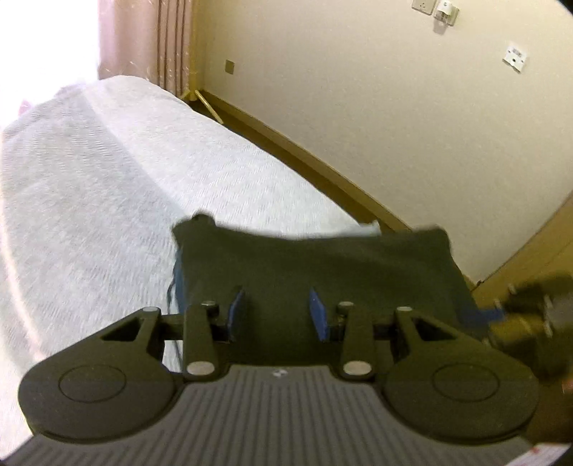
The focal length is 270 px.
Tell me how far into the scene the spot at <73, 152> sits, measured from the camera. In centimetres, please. 39.0
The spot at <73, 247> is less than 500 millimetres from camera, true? yep
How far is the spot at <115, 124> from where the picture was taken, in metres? 0.451
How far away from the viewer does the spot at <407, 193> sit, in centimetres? 118.8
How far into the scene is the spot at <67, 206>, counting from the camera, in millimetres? 323
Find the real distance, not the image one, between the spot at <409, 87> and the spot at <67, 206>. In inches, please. 46.5
